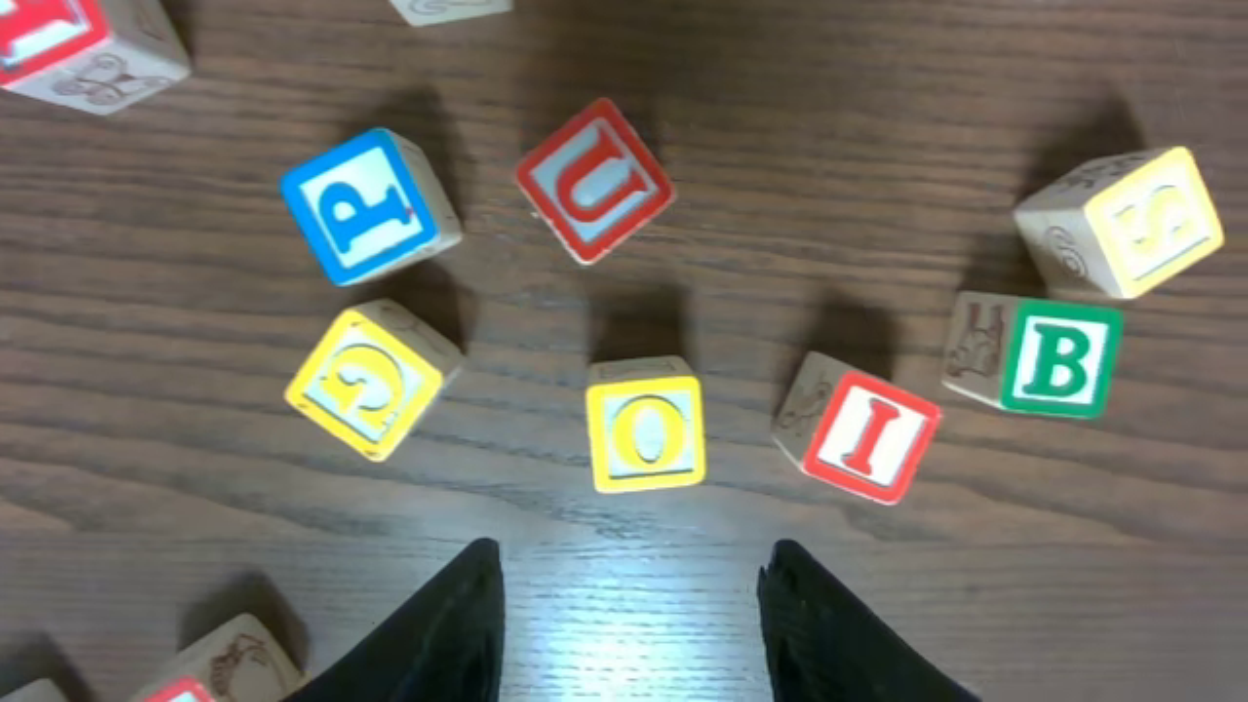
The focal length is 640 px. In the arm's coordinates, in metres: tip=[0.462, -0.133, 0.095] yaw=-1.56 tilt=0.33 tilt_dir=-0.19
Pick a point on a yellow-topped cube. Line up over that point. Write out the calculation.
Yellow-topped cube: pixel (644, 398)
Going straight down, the gripper lands at: (606, 443)
Error right in the picture: about 0.009 m
Error up in the picture: about 0.012 m
Picture right, in the arm's axes = (cos(yaw), sin(yaw)) = (cos(-1.56), sin(-1.56)) = (0.011, -1.000)
Picture up, in the arm's axes = (-sin(yaw), cos(yaw)) = (1.000, 0.011)
Move = error right * picture right + error up * picture up = 0.009 * (0.011, -1.000) + 0.012 * (1.000, 0.011) = (0.012, -0.009) m
New position = tip + move = (0.462, -0.133) + (0.012, -0.009) = (0.474, -0.142) m
Length of the move = sqrt(0.012^2 + (-0.009)^2) = 0.015 m
Lined up before the move (within 0.02 m)? 0.015 < 0.02, so yes
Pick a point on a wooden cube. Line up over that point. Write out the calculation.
Wooden cube: pixel (1120, 225)
Going straight down, the gripper lands at: (606, 443)
Error right in the picture: about 0.132 m
Error up in the picture: about 0.058 m
Picture right, in the arm's axes = (cos(yaw), sin(yaw)) = (cos(-1.56), sin(-1.56)) = (0.011, -1.000)
Picture up, in the arm's axes = (-sin(yaw), cos(yaw)) = (1.000, 0.011)
Move = error right * picture right + error up * picture up = 0.132 * (0.011, -1.000) + 0.058 * (1.000, 0.011) = (0.059, -0.131) m
New position = tip + move = (0.462, -0.133) + (0.059, -0.131) = (0.521, -0.264) m
Length of the move = sqrt(0.059^2 + (-0.131)^2) = 0.144 m
Lined up before the move (within 0.02 m)? 0.144 >= 0.02, so no
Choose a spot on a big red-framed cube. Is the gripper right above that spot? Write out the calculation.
Big red-framed cube: pixel (591, 176)
Going straight down, the gripper lands at: (606, 443)
Error right in the picture: about -0.004 m
Error up in the picture: about 0.067 m
Picture right, in the arm's axes = (cos(yaw), sin(yaw)) = (cos(-1.56), sin(-1.56)) = (0.011, -1.000)
Picture up, in the arm's axes = (-sin(yaw), cos(yaw)) = (1.000, 0.011)
Move = error right * picture right + error up * picture up = -0.004 * (0.011, -1.000) + 0.067 * (1.000, 0.011) = (0.067, 0.005) m
New position = tip + move = (0.462, -0.133) + (0.067, 0.005) = (0.529, -0.128) m
Length of the move = sqrt(0.067^2 + 0.005^2) = 0.067 m
Lined up (within 0.02 m)? 0.067 >= 0.02, so no
